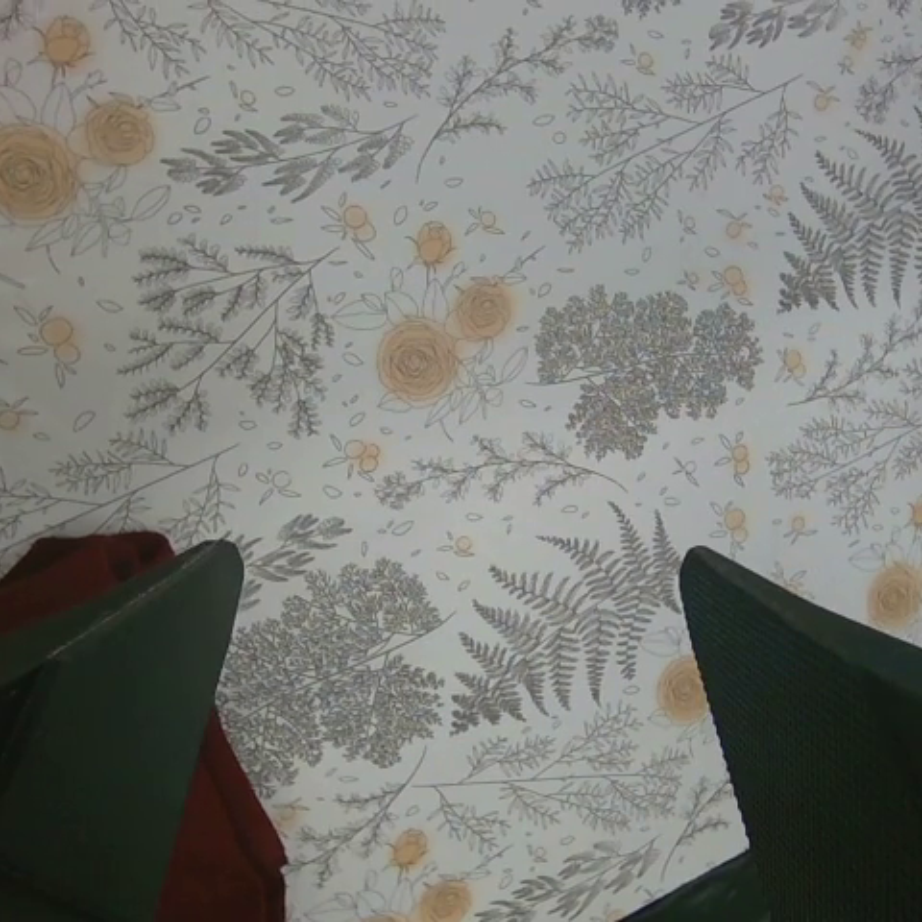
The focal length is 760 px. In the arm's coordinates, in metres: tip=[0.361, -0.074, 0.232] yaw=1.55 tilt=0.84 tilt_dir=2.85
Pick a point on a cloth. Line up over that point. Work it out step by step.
Cloth: at (227, 863)
Going straight down, the gripper lands at: (328, 472)
Error right in the image ~ -0.050 m
Error up in the image ~ -0.179 m
Image right, in the arm's axes = (cos(yaw), sin(yaw)) = (cos(1.55), sin(1.55)) = (0.021, 1.000)
Image up, in the arm's axes = (-sin(yaw), cos(yaw)) = (-1.000, 0.021)
Move = error right * image right + error up * image up = -0.050 * (0.021, 1.000) + (-0.179) * (-1.000, 0.021) = (0.178, -0.054) m
Goal = tip + move = (0.361, -0.074) + (0.178, -0.054) = (0.539, -0.128) m
Distance to move = sqrt(0.178**2 + (-0.054)**2) = 0.186 m
Lined up before moving (within 0.02 m)? 0.186 >= 0.02, so no
